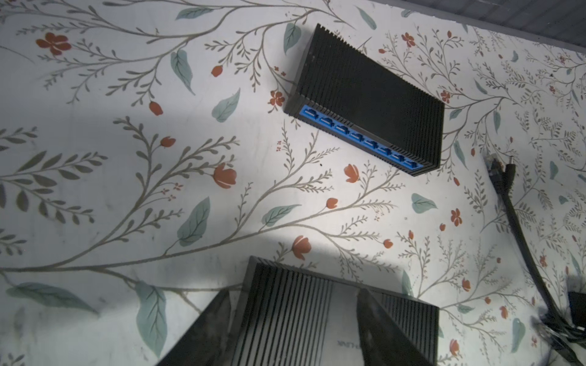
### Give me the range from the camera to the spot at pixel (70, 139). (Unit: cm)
It's about 12.2 cm away.

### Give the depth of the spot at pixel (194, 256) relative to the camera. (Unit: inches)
It's roughly 5.2 in from the lens.

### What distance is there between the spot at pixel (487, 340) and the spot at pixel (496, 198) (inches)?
About 5.5 in, straight-line.

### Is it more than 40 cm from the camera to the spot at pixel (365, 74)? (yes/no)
No

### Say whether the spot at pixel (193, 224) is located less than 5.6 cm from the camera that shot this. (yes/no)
No

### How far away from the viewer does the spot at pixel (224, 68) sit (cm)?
16.2 cm, roughly.

